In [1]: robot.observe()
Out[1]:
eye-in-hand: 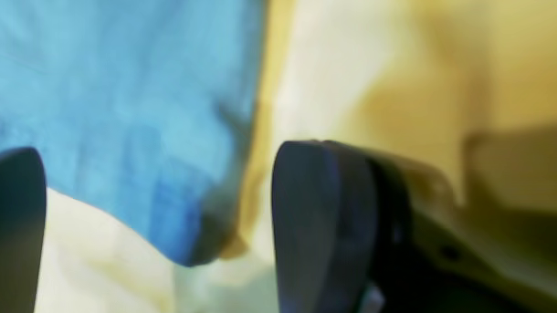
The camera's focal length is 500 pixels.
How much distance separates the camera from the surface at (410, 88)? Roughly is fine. 0.13 metres.
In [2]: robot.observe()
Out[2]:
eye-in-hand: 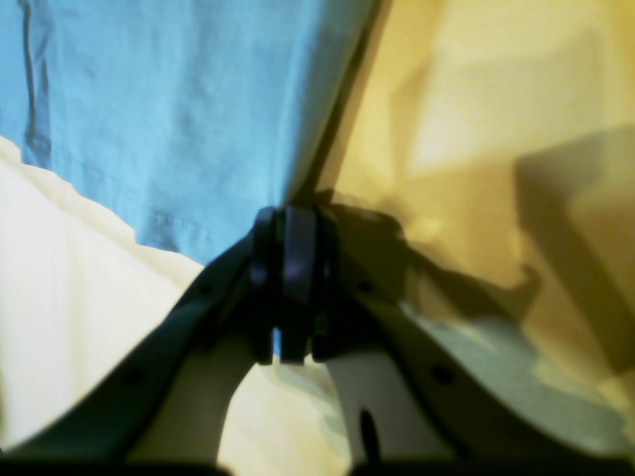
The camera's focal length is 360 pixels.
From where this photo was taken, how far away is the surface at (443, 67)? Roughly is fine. 0.10 metres.
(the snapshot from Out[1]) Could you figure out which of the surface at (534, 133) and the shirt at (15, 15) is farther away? The shirt at (15, 15).
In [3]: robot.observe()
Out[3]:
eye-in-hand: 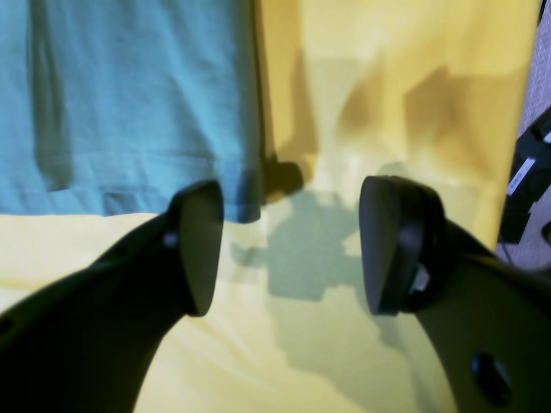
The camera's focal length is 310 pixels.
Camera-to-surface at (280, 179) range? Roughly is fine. 0.15 metres.
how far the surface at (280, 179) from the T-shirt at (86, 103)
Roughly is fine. 0.10 metres.
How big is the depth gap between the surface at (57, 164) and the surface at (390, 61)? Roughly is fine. 0.06 metres.
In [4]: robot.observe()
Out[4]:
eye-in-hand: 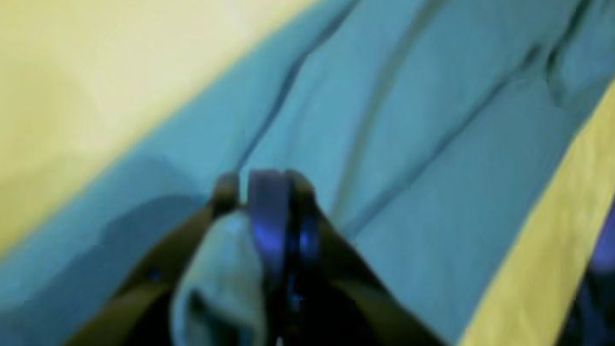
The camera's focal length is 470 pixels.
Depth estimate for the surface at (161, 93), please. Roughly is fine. 0.16 metres.
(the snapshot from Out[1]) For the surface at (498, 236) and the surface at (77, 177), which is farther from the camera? The surface at (77, 177).
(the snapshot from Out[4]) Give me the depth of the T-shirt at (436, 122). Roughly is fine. 0.27 metres.
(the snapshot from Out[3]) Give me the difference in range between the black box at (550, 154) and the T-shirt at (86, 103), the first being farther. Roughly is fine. 0.55 metres.
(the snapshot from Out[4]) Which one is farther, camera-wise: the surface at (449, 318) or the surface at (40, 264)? The surface at (449, 318).
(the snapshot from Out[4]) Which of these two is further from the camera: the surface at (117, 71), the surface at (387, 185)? The surface at (387, 185).
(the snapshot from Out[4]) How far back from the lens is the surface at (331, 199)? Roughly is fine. 0.20 metres.
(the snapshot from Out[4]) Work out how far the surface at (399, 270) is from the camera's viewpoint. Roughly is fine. 0.23 metres.
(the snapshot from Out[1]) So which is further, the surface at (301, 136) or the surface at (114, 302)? The surface at (114, 302).
